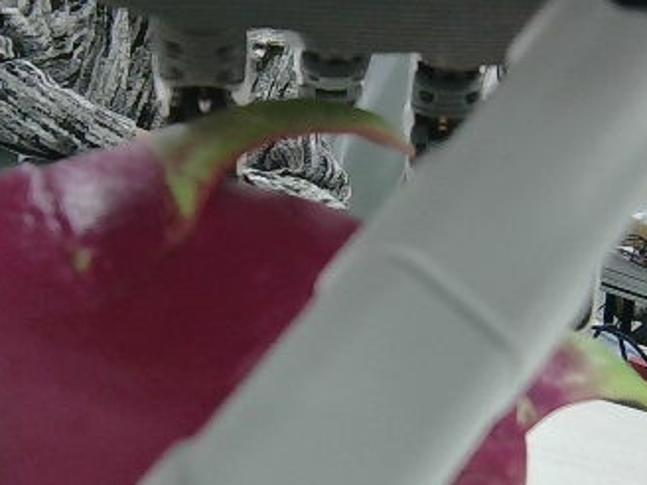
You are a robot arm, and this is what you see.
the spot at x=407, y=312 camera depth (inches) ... 2.5
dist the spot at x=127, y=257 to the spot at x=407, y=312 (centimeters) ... 4.1
